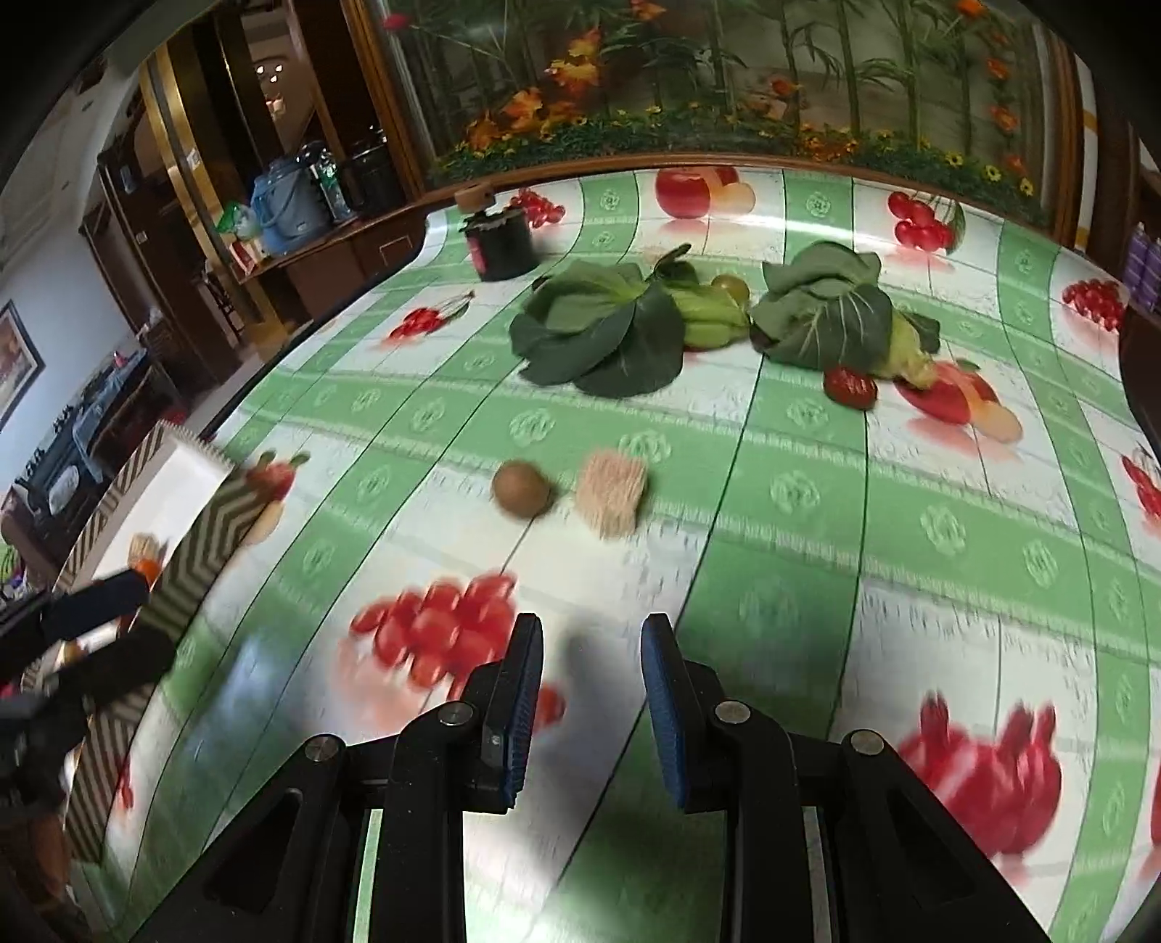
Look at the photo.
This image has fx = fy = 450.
Operator: For a two-finger grasp, how wide is the brown fruit located at [522, 489]?
Robot: 1.0 in
